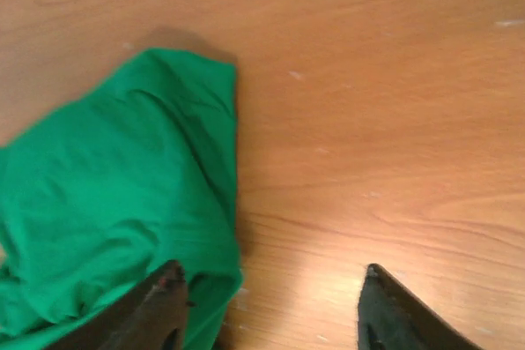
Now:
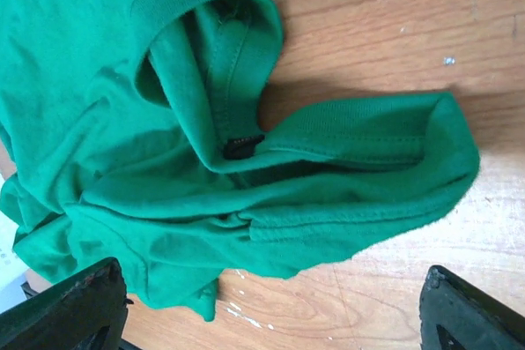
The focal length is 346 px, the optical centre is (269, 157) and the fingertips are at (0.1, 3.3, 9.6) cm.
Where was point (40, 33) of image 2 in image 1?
[79, 181]
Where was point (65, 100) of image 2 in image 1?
[86, 230]
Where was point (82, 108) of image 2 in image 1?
[101, 240]
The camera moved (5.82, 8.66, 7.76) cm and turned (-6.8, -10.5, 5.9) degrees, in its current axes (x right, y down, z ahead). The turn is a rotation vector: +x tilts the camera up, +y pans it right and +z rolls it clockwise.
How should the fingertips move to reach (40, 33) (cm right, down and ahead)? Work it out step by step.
Same point in image 1: (79, 181)
Lens distortion: small
With the camera's turn undone = (79, 181) rotated by (6.8, 10.5, -5.9) degrees = (156, 154)
Parallax in y = 154 − 33 = 121 px
Pixels from centre = 154 − 157 = -3 px
Depth = (focal length × move down − pixels from centre × move ahead) / parallax = (346 × 8.66 − (-3) × 7.76) / 121 = (2996.36 − (-23.28)) / 121 = 3019.64 / 121 = 25.0 cm
Right of the camera ≈ -16.8 cm
Down from the camera ≈ -9.2 cm
Offset = (right, down, depth) − fingertips = (-16.8, -9.2, 25.0) − (0.1, 3.3, 9.6) = (-16.9, -12.5, 15.4) cm
Would closing now pinch that exact spot? no
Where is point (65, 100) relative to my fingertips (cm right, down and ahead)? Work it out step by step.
Same point in image 1: (86, 230)
Lens distortion: small
With the camera's turn undone = (86, 230) rotated by (6.8, 10.5, -5.9) degrees = (169, 198)
Parallax in x = 169 − 65 = 104 px
Pixels from centre = 169 − 269 = -100 px
Depth = (focal length × move right − pixels from centre × move ahead) / parallax = (346 × 5.82 − (-100) × 7.76) / 104 = (2013.72 − (-776)) / 104 = 2789.72 / 104 = 26.8 cm
Right of the camera ≈ -16.0 cm
Down from the camera ≈ -4.5 cm
Offset = (right, down, depth) − fingertips = (-16.0, -4.5, 26.8) − (0.1, 3.3, 9.6) = (-16.1, -7.8, 17.2) cm
Would closing now pinch that exact spot? no
